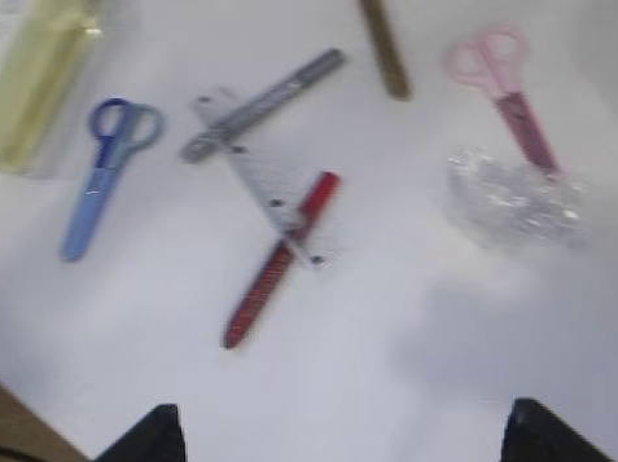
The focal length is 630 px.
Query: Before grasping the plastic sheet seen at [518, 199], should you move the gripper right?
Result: Yes.
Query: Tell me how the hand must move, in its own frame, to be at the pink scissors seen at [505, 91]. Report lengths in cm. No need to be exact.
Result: Right: 12 centimetres, up: 2 centimetres and forward: 34 centimetres.
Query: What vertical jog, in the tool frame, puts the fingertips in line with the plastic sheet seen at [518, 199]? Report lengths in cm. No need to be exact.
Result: Down: 4 centimetres.
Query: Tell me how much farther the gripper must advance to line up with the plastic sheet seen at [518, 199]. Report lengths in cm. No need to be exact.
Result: 28 centimetres.
